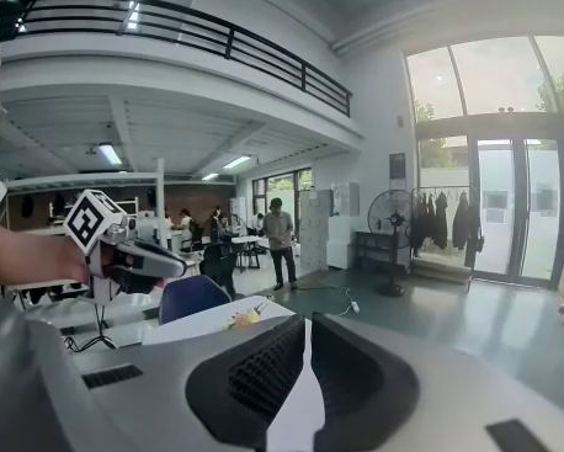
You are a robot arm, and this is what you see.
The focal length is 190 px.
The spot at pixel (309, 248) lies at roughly 4.20 metres from the camera.
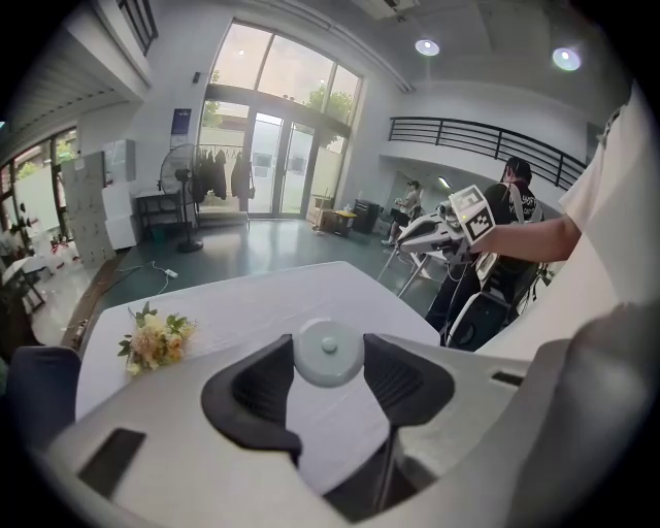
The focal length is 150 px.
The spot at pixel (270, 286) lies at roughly 0.59 metres from the camera.
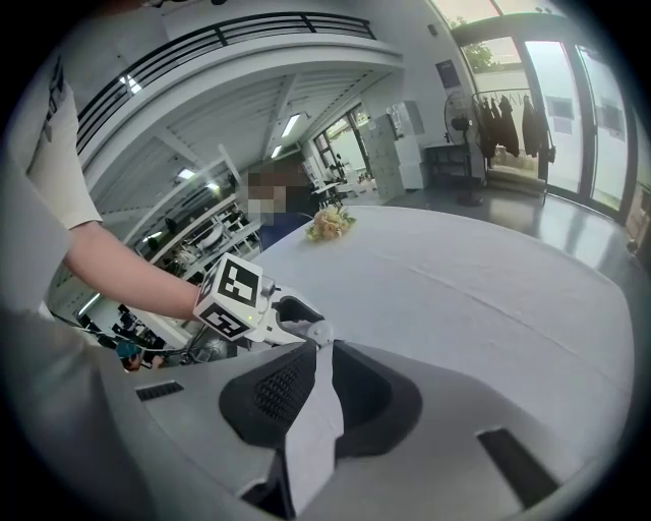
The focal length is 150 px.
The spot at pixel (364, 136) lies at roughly 2.86 metres from the camera.
